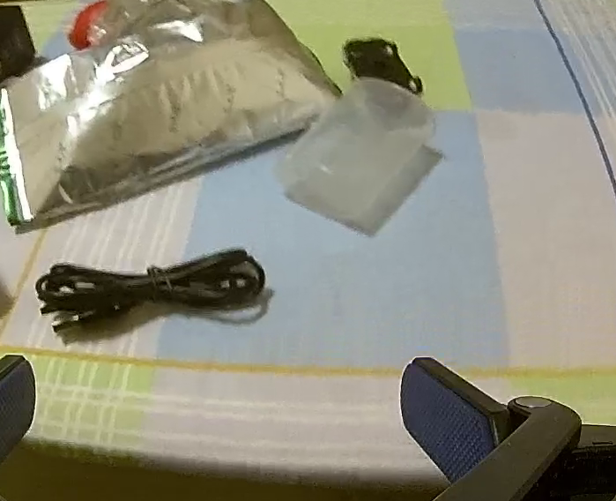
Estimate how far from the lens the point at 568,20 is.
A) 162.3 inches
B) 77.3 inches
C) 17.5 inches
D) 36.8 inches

C

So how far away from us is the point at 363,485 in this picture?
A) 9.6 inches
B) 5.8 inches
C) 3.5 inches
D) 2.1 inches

A

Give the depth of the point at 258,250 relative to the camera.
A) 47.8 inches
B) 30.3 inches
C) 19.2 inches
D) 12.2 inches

D

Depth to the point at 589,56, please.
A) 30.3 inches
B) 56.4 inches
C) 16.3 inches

C

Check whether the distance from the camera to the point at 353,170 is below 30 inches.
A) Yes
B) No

A

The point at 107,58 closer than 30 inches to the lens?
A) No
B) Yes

B

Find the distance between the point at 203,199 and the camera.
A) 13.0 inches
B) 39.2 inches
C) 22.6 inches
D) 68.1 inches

A

